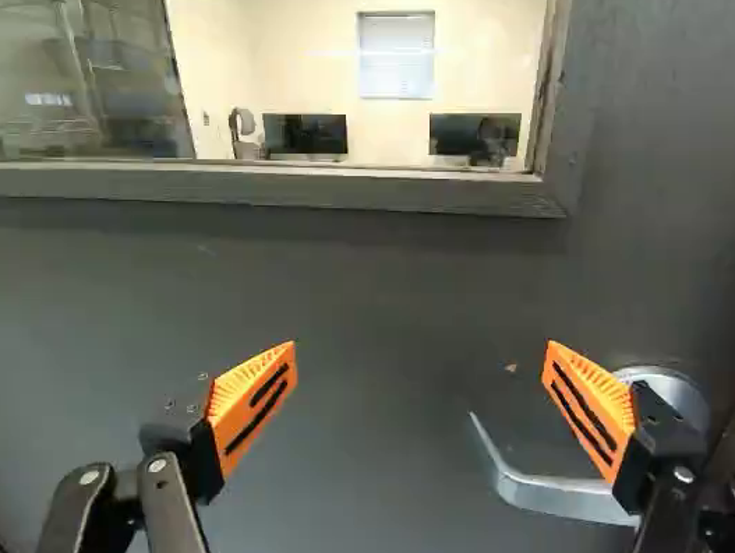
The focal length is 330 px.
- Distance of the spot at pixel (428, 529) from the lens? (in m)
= 0.305
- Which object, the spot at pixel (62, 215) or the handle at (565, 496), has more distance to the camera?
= spot at pixel (62, 215)
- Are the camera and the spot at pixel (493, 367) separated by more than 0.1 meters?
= Yes.
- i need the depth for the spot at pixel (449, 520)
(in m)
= 0.294
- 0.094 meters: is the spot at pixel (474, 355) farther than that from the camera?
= Yes.
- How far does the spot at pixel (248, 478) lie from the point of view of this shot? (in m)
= 0.331
